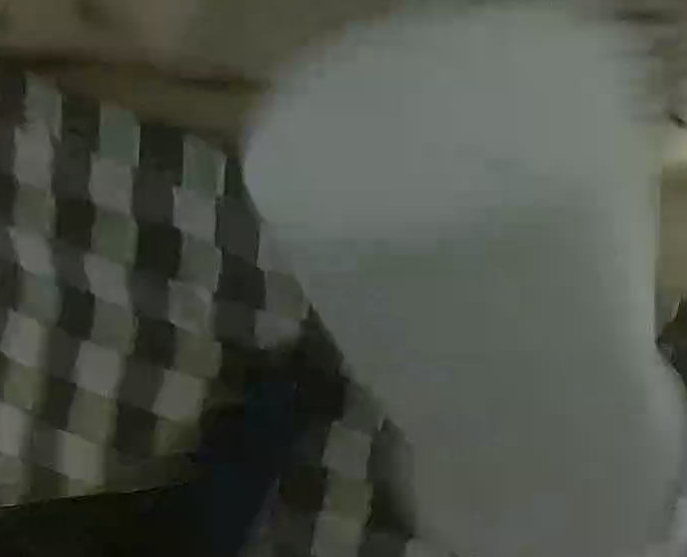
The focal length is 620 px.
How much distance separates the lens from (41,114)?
0.330 feet

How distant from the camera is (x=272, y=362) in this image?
4.51 inches

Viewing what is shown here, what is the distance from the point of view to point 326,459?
0.116 metres

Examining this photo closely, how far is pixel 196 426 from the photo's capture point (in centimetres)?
11.0

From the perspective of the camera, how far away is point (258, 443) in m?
0.098

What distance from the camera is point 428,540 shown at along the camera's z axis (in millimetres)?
117

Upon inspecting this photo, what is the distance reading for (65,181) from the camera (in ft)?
0.342

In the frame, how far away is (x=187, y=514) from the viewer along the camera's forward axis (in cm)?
8.4

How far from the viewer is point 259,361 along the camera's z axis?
115 mm
